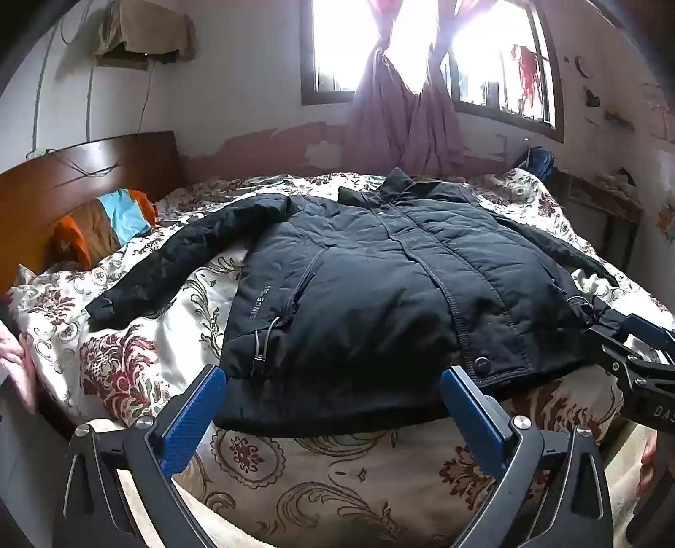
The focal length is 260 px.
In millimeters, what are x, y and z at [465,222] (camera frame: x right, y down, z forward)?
(238, -124, 413)

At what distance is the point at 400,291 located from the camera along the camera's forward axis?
0.660ft

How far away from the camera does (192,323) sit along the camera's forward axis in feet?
0.864

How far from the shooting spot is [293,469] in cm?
16.9

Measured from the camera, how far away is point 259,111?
1212mm

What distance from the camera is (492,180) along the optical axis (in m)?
1.119

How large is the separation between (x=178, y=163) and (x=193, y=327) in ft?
5.169

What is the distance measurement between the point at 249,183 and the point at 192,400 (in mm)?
1301

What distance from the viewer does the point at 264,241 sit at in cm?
35.9

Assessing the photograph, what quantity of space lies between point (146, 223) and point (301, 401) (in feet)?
3.484

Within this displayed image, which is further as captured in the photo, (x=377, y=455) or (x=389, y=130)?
(x=389, y=130)

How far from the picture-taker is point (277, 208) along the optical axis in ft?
1.279

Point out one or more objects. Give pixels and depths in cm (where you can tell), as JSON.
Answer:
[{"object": "wooden headboard", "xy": [85, 177]}, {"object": "window", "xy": [410, 52]}, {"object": "black padded jacket", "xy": [380, 274], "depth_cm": 23.0}, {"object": "floral bedspread", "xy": [295, 464], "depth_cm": 17.2}, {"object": "drawcord toggle", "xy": [260, 361], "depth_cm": 18.9}, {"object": "striped pillow", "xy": [106, 224]}]

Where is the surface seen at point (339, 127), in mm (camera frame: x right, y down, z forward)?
(37, -921, 1253)

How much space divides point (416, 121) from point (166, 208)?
1386 millimetres

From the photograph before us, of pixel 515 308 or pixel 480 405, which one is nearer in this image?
pixel 480 405

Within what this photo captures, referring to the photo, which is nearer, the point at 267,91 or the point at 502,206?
the point at 502,206

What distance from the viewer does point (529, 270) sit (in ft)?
0.677
